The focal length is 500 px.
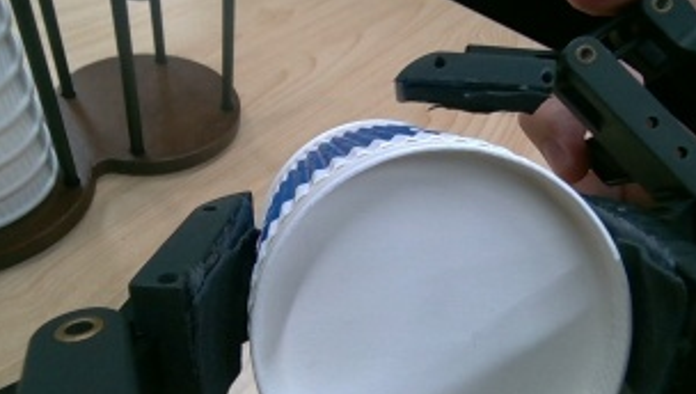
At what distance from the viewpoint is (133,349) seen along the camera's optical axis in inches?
2.77

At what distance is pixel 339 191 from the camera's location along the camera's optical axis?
7.6 centimetres

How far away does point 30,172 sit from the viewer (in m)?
0.23

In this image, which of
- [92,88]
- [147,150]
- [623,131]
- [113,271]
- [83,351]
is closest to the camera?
[83,351]

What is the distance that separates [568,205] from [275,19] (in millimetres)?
400

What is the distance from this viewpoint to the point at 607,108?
0.399ft

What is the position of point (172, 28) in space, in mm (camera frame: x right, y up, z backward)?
(-135, 130, -394)

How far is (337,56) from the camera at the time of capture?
410 millimetres

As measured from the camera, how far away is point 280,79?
14.65 inches

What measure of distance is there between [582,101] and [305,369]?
9.9 centimetres

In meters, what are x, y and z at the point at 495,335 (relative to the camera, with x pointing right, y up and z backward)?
(0.024, -0.023, -0.080)

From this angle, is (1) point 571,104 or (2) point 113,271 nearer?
(1) point 571,104

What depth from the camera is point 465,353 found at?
0.08 meters

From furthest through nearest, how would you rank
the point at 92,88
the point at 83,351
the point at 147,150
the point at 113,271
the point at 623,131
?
1. the point at 92,88
2. the point at 147,150
3. the point at 113,271
4. the point at 623,131
5. the point at 83,351

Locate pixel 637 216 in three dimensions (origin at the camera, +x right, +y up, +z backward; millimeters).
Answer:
(53, -4, -90)

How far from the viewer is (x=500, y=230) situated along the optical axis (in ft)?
0.26

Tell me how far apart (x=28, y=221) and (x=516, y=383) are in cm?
23.4

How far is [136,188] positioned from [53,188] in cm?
3.9

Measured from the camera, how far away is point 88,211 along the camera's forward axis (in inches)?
10.11

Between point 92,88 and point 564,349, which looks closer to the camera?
point 564,349

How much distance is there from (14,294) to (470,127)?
0.30 metres

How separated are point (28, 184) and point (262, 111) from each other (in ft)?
0.49

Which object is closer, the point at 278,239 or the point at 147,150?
the point at 278,239
